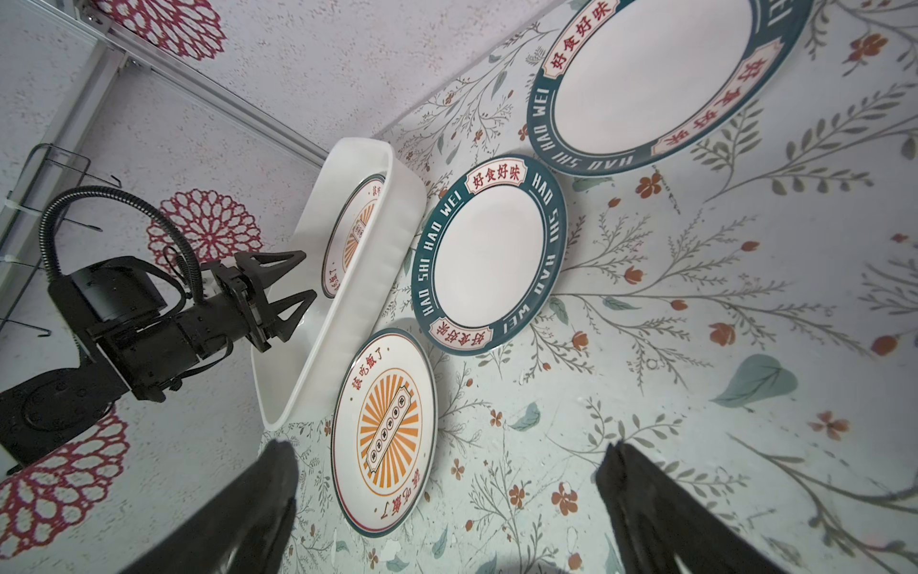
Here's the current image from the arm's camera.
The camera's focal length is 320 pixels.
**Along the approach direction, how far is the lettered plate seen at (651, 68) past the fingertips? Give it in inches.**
Approximately 8.4 in.

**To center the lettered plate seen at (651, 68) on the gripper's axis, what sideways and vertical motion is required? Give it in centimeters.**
Shift 14.8 cm to the right and 11.1 cm up.

